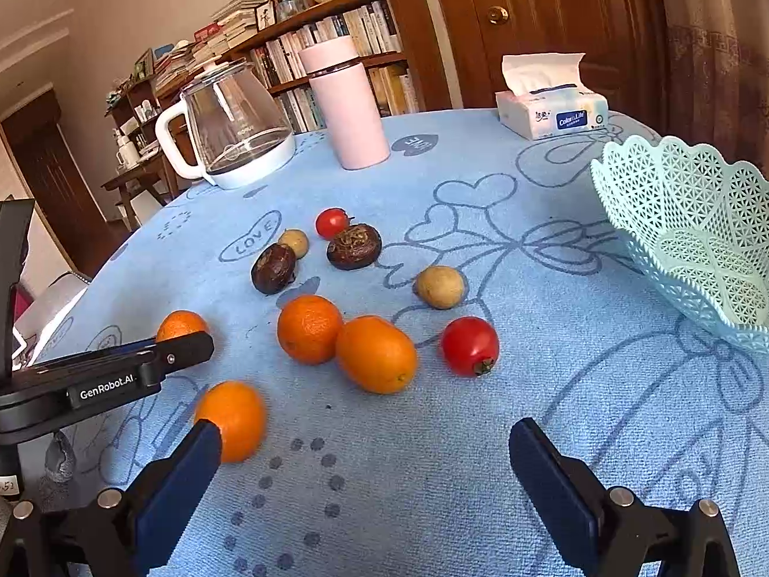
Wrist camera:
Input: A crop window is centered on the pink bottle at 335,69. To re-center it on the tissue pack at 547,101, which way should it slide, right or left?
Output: Right
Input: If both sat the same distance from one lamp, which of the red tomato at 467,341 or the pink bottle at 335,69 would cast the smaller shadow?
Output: The red tomato
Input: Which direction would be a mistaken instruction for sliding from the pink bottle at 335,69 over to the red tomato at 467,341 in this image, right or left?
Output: Left
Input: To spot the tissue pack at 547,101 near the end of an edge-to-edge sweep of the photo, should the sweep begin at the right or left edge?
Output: Left
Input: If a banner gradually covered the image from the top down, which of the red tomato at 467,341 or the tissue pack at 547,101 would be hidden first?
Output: The tissue pack
